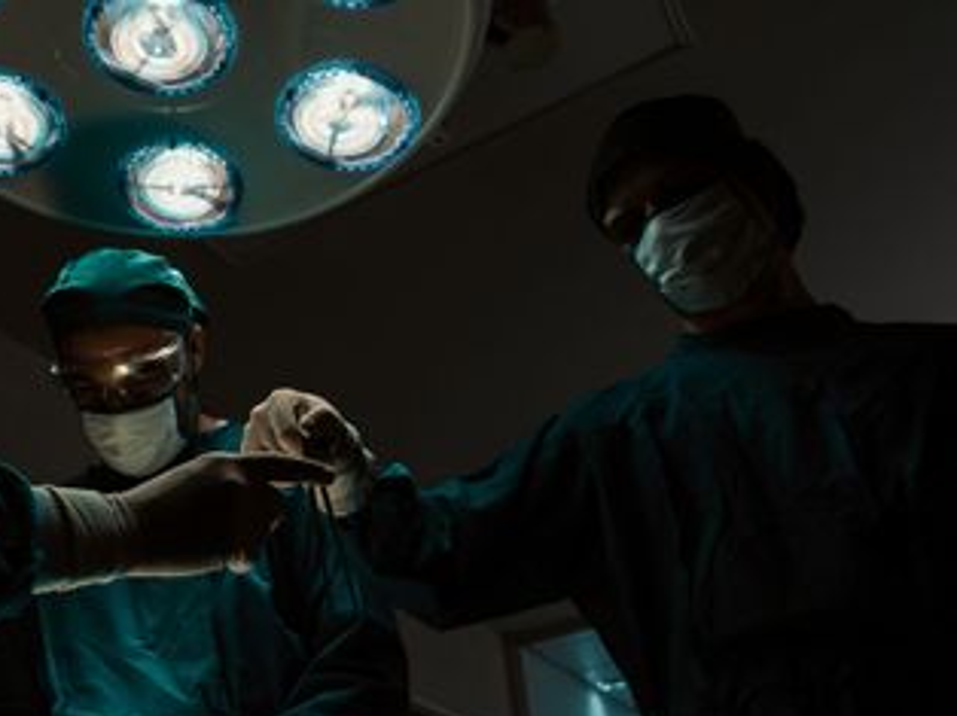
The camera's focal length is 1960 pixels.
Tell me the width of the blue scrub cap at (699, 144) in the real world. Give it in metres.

0.20

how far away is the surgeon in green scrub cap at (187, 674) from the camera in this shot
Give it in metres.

2.38

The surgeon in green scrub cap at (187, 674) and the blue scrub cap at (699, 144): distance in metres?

0.90

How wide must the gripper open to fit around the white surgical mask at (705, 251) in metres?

0.16

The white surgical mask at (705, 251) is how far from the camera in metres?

2.37

